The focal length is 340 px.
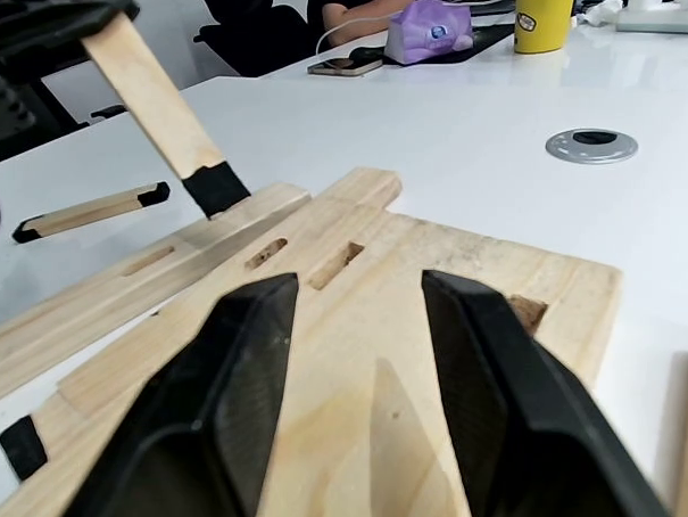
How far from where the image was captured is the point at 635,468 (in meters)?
0.04

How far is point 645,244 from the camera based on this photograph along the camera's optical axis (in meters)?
0.18

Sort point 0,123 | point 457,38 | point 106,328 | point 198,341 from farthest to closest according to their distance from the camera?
point 457,38
point 106,328
point 0,123
point 198,341

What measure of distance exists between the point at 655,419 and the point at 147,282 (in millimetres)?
244

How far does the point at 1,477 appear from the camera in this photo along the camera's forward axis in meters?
0.14

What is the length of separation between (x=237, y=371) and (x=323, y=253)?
0.414 ft

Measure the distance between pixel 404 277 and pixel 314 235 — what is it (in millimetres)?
64

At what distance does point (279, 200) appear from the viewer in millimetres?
247

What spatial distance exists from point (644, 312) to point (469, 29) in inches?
22.44

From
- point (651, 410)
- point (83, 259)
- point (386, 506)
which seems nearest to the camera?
point (386, 506)

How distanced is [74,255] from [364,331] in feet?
0.88

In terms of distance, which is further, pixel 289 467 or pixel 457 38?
pixel 457 38

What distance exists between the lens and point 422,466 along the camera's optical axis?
0.10m

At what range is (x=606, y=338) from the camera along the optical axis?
0.399 feet

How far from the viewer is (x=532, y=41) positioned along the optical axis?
490 millimetres

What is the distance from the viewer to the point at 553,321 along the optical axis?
5.02 inches

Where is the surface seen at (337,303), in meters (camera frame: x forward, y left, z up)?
(0.154, 0.003, -0.020)

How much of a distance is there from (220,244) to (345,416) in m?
0.15

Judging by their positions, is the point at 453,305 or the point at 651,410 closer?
the point at 453,305

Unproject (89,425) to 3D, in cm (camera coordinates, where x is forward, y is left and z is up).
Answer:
(13.3, 9.9, -6.5)

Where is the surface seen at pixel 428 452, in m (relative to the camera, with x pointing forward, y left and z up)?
(0.102, -0.025, -0.058)

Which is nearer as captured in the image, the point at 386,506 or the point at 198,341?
the point at 198,341

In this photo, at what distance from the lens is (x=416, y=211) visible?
245 millimetres
